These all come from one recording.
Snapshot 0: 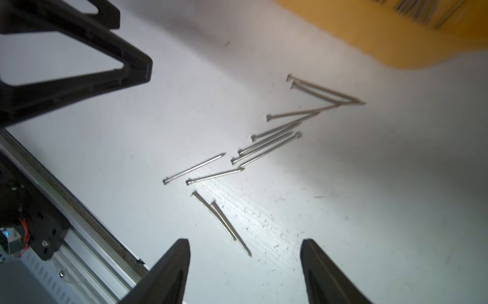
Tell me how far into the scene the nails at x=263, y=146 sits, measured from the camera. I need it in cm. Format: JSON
{"estimate_cm": 19}
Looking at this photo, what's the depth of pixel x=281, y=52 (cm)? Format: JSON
{"estimate_cm": 18}
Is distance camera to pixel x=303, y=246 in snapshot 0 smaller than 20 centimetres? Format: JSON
{"estimate": true}
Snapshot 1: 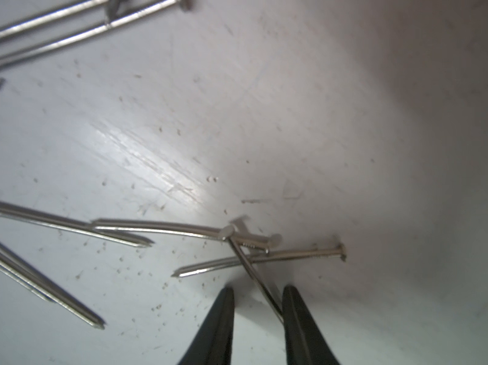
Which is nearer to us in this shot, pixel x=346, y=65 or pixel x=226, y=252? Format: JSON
{"estimate": "pixel x=346, y=65"}
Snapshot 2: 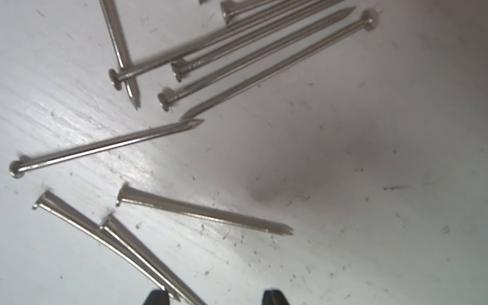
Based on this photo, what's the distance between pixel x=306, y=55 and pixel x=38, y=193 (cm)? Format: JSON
{"estimate_cm": 12}
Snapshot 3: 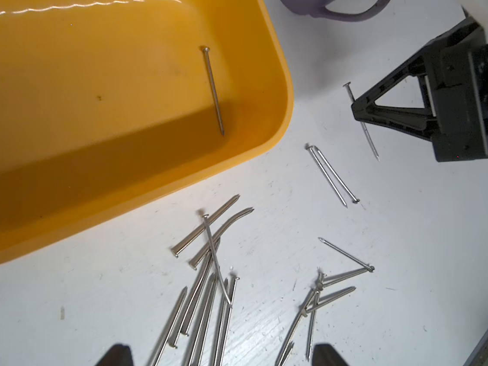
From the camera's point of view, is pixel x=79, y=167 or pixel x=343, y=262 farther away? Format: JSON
{"estimate": "pixel x=343, y=262"}
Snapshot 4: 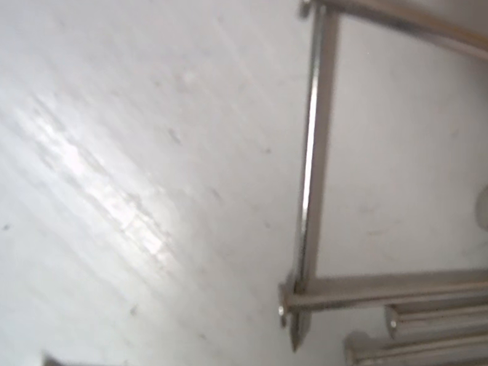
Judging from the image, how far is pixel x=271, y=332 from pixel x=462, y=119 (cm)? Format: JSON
{"estimate_cm": 5}
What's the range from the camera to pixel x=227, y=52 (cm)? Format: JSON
{"estimate_cm": 6}
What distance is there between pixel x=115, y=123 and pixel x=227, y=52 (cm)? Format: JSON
{"estimate_cm": 2}
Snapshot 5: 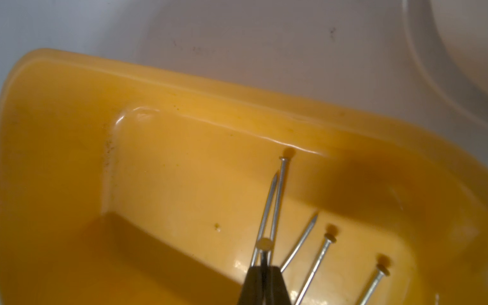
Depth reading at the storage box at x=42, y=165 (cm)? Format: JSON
{"estimate_cm": 15}
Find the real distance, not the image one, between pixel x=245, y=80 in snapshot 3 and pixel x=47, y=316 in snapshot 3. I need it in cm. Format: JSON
{"estimate_cm": 22}
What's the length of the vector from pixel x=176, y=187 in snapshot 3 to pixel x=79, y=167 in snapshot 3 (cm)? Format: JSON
{"estimate_cm": 8}
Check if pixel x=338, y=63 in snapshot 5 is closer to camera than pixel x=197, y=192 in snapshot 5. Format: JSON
{"estimate": true}
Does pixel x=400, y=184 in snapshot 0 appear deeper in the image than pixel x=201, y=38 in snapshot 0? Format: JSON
{"estimate": false}
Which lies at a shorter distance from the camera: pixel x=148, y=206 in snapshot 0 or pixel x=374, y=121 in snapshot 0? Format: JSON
{"estimate": "pixel x=374, y=121 in snapshot 0"}
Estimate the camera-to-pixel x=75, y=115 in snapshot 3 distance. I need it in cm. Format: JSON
{"estimate_cm": 20}
